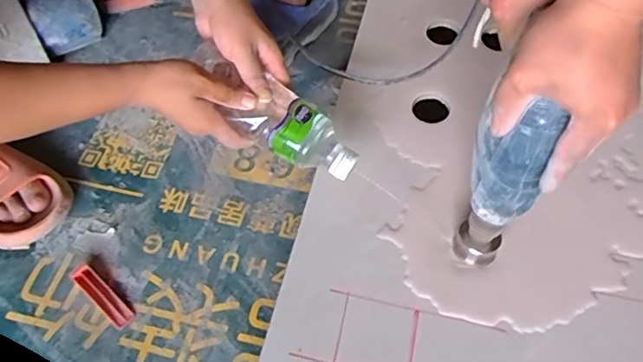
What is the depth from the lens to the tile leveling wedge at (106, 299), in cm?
58.9
